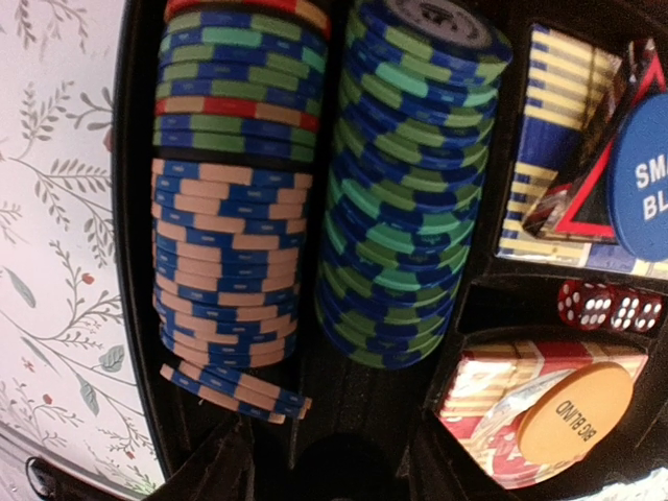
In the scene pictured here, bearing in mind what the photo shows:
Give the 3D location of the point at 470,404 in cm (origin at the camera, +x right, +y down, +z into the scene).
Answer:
(4.7, 5.3, 10.5)

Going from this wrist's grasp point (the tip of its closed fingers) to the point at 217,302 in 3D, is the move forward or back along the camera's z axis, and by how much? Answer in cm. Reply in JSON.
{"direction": "back", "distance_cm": 1.7}

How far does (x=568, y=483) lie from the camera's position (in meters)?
0.120

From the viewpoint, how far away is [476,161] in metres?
0.074

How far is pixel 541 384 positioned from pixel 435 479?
0.055m

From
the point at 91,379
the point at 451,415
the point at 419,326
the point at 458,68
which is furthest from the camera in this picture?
the point at 91,379

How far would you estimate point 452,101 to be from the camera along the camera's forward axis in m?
0.066

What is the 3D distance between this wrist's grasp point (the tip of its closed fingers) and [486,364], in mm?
52

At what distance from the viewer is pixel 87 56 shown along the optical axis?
96mm

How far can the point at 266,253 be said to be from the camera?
77 mm

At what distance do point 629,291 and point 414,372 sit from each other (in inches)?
3.32

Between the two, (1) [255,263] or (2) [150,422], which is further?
(2) [150,422]

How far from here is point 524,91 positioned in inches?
2.96

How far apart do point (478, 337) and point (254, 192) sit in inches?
3.17

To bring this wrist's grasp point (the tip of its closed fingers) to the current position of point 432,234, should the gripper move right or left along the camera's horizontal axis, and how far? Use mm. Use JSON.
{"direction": "right", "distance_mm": 22}

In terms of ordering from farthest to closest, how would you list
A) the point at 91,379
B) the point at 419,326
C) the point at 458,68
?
the point at 91,379 > the point at 419,326 > the point at 458,68

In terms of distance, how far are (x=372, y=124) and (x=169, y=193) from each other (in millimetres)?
46

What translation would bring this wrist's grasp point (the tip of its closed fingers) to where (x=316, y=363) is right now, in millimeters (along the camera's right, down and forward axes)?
(-5, -12, 21)

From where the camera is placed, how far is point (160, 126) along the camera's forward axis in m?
0.069

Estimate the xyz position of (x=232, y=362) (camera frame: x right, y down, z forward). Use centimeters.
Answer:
(-2.4, 2.8, 8.1)

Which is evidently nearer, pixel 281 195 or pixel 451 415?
pixel 281 195

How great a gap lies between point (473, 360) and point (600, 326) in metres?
0.052

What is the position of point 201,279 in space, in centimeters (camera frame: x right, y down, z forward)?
(-2.8, 0.7, 7.5)

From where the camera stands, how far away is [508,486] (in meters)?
0.115

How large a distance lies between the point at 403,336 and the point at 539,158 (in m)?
0.058

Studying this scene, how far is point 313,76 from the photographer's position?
7.2cm
